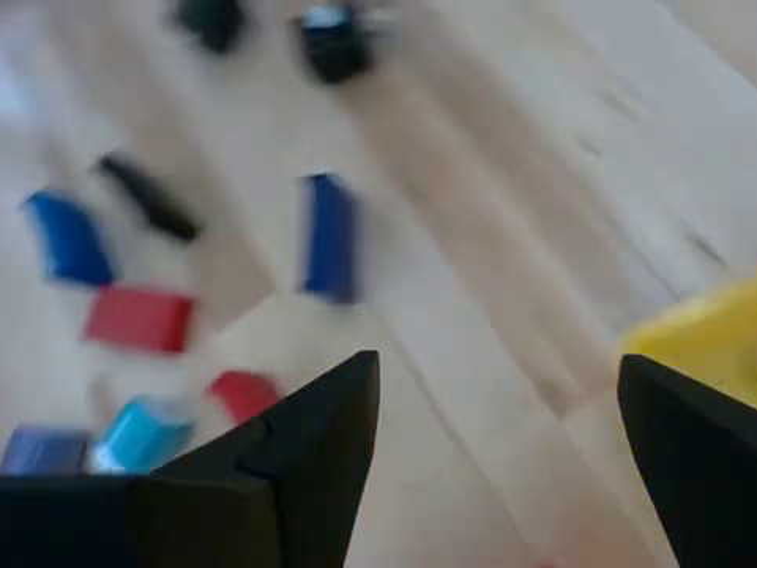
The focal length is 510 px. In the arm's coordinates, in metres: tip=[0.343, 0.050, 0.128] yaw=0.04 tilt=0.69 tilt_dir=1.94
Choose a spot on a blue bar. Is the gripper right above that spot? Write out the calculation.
Blue bar: at (324, 237)
Spot straight below the gripper: (554, 408)
Error right in the image ≈ -0.106 m
Error up in the image ≈ 0.081 m
Image right, in the arm's axes = (cos(yaw), sin(yaw)) = (cos(0.04), sin(0.04)) = (0.999, 0.040)
Image up, in the arm's axes = (-sin(yaw), cos(yaw)) = (-0.040, 0.999)
Move = error right × image right + error up × image up = -0.106 × (0.999, 0.040) + 0.081 × (-0.040, 0.999) = (-0.109, 0.077) m
New position = tip + move = (0.343, 0.050) + (-0.109, 0.077) = (0.234, 0.127) m
Length of the move = √((-0.109)² + 0.077²) = 0.133 m
Lined up (within 0.02 m)? 0.133 ≥ 0.02, so no
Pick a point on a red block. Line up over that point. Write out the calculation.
Red block: at (136, 316)
Spot straight below the gripper: (554, 408)
Error right in the image ≈ -0.231 m
Error up in the image ≈ 0.052 m
Image right, in the arm's axes = (cos(yaw), sin(yaw)) = (cos(0.04), sin(0.04)) = (0.999, 0.040)
Image up, in the arm's axes = (-sin(yaw), cos(yaw)) = (-0.040, 0.999)
Move = error right × image right + error up × image up = -0.231 × (0.999, 0.040) + 0.052 × (-0.040, 0.999) = (-0.233, 0.043) m
New position = tip + move = (0.343, 0.050) + (-0.233, 0.043) = (0.110, 0.093) m
Length of the move = √((-0.233)² + 0.043²) = 0.237 m
Already lined up (within 0.02 m)? 0.237 ≥ 0.02, so no
